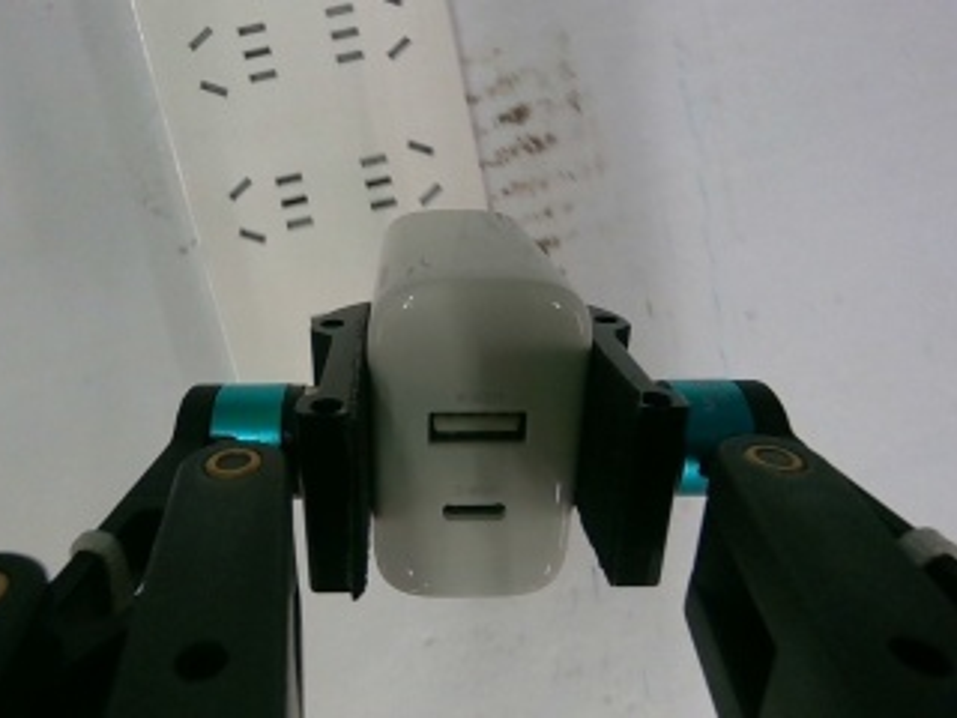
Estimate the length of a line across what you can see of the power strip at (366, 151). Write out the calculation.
Real size ≈ 8.5 cm
Endpoints: (188, 196), (470, 126)
Apparent size = sqrt((470 - 188)^2 + (196 - 126)^2) = 291 px
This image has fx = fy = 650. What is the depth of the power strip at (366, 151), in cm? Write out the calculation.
Depth = focal length * real size / apparent size = 650 * 8.5 / 291 = 19.0 cm
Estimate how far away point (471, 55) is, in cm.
21.4
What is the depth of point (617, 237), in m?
0.230
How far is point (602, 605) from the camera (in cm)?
25.6
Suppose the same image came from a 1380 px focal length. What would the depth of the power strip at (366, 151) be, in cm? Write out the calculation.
Depth = focal length * real size / apparent size = 1380 * 8.5 / 291 = 40.3 cm
